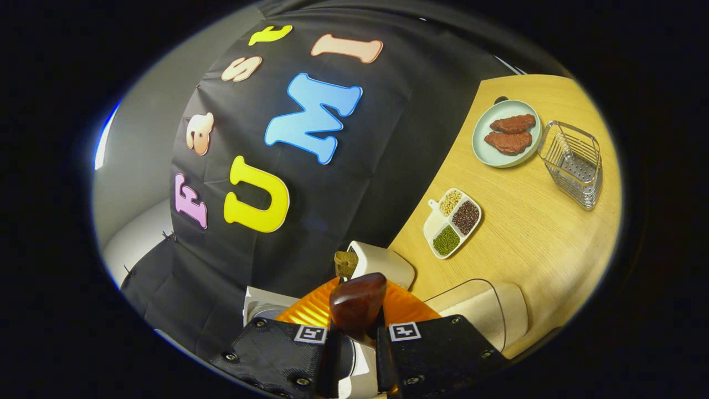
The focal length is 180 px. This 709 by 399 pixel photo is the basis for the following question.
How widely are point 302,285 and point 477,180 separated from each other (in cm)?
89.3

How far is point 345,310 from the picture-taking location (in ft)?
0.245

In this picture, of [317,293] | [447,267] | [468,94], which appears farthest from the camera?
[468,94]

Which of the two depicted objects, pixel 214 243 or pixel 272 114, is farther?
pixel 214 243

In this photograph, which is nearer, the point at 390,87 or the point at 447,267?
the point at 447,267

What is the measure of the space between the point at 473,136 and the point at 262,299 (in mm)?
642

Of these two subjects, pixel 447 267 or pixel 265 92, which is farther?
pixel 265 92

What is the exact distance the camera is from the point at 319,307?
9.3 centimetres

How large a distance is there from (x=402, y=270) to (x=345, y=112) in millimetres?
570

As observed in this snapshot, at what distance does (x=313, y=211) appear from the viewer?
67.0 centimetres

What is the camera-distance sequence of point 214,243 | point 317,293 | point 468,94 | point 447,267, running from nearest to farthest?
1. point 317,293
2. point 447,267
3. point 468,94
4. point 214,243

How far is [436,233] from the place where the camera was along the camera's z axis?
40.6cm

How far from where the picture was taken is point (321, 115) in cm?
53.2

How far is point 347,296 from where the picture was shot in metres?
0.076

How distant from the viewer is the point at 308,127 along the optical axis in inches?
21.57

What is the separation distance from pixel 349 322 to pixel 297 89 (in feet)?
2.307

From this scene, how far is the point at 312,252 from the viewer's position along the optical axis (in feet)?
2.437

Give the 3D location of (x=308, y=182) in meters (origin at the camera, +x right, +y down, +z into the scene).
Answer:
(-0.173, -0.089, 0.628)

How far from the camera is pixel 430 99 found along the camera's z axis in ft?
1.598

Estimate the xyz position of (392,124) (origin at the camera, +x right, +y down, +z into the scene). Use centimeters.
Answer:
(12.3, -30.1, 54.0)

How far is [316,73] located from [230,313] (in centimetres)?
160.4

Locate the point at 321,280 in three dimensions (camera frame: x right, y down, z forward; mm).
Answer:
(-170, 429, 797)

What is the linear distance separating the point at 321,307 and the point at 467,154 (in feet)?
1.677
